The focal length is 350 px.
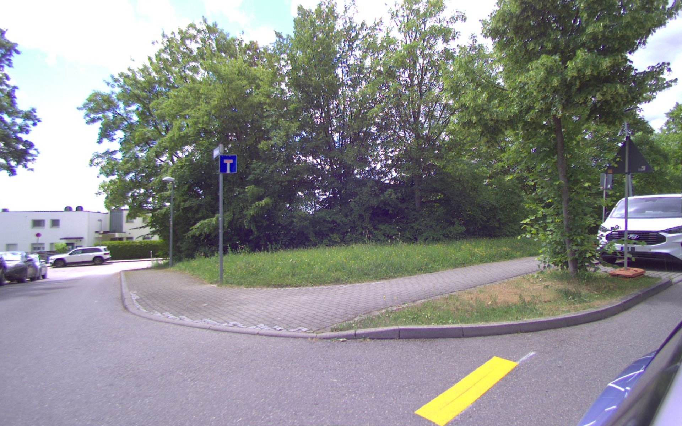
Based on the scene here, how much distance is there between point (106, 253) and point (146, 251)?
5.26 meters

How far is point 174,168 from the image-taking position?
63.0 ft

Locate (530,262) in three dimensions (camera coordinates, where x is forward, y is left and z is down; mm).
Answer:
(9865, -5417, 1429)

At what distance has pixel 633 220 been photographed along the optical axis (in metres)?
9.37

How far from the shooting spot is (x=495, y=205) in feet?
59.4

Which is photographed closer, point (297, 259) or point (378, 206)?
point (297, 259)

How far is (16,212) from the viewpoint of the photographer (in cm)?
4045

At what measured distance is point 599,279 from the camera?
669 centimetres

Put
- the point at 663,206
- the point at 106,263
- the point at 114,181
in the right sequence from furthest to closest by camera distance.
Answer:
the point at 106,263, the point at 114,181, the point at 663,206

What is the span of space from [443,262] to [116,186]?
21.7 metres

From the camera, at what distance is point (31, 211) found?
40.6m

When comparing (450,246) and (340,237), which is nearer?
(450,246)

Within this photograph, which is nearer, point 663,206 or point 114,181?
point 663,206

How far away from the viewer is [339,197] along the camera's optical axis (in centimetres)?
2101

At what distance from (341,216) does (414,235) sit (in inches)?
144

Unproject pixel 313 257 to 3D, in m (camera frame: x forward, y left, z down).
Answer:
(9.37, 0.60, 1.25)

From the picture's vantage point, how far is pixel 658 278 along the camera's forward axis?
6.92m

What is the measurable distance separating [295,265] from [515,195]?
14.6 meters

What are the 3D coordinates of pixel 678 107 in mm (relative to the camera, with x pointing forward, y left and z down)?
(30109, -29206, -8378)

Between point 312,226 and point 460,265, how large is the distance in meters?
8.78

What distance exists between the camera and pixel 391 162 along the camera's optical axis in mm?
22792

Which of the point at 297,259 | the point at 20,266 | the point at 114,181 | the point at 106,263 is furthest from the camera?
the point at 106,263

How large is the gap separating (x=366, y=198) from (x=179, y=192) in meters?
8.96
